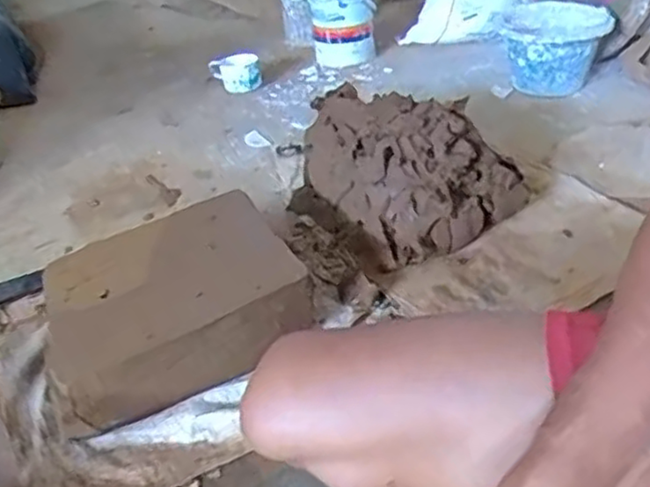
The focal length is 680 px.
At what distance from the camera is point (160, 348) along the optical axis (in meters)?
0.812

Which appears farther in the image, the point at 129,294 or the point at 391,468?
the point at 129,294

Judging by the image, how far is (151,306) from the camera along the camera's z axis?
2.827 ft

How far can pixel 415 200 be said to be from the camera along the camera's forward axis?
102.0 centimetres

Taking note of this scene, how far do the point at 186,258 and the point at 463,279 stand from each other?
414 mm

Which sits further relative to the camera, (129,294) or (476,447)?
(129,294)

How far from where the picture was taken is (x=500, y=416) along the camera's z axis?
0.483 metres

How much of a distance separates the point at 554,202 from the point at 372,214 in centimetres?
34.6

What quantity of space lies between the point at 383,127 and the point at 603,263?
0.388 meters

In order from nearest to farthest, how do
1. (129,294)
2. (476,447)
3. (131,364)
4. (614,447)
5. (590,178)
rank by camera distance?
(614,447), (476,447), (131,364), (129,294), (590,178)

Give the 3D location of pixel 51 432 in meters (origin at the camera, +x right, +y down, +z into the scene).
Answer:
(-0.338, 0.232, 0.866)

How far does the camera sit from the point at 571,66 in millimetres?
1451

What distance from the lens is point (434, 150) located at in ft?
3.310

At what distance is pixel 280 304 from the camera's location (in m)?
0.874

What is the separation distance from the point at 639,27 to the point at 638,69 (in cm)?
10.6

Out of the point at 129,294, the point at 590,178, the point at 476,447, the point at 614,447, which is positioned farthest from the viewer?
the point at 590,178

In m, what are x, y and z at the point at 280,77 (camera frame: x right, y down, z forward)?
(-0.119, -0.439, 1.778)

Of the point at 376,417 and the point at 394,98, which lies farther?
the point at 394,98

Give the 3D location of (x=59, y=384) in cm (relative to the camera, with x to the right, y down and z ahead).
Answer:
(-29.7, 15.7, 78.1)

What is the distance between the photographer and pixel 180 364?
829mm

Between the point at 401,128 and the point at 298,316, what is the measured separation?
0.331 metres

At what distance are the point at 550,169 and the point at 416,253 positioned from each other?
0.386 metres

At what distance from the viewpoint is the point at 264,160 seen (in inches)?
54.72
